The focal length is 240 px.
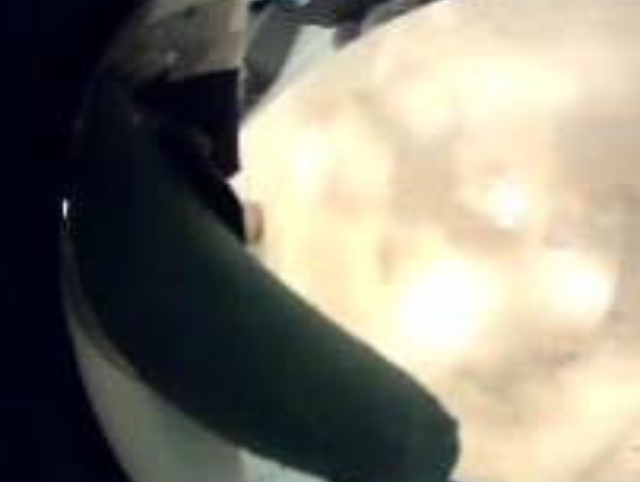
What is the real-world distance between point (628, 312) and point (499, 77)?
11.78 inches

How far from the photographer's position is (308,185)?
1.533 feet

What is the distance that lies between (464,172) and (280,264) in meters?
0.42

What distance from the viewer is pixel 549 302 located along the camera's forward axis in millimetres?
141

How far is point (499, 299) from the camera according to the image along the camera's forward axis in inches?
7.28

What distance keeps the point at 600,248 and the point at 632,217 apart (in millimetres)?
45

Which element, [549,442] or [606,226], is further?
[549,442]

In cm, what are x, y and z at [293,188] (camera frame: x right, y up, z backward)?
(-5.7, 9.9, -51.6)

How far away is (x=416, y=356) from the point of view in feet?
0.89

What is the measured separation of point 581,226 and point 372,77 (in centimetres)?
38.5

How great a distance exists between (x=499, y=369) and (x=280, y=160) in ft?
1.88

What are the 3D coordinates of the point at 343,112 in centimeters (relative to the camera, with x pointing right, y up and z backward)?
(2.0, 21.4, -40.6)

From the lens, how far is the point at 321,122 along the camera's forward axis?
458 mm

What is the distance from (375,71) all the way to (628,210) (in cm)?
41.7

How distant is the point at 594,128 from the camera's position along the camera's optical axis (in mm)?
101

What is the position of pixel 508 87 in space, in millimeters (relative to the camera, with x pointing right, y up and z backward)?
(175, 180, -177)

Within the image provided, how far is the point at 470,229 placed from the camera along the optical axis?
213 mm

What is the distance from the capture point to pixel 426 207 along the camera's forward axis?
0.26 meters

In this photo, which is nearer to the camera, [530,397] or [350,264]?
[530,397]

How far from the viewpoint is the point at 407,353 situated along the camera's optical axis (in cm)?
28.4

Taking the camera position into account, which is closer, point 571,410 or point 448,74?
point 571,410
